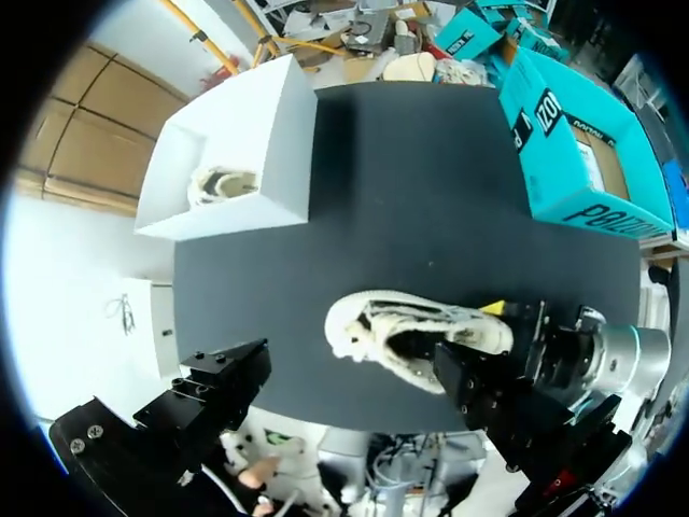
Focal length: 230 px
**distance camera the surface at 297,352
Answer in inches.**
Around 14.1 in.

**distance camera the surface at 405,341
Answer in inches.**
Around 12.5 in.

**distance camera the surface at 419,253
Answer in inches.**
Around 13.0 in.

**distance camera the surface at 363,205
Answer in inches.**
Around 13.8 in.

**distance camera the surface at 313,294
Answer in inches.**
Around 14.1 in.

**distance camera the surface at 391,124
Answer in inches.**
Around 13.9 in.

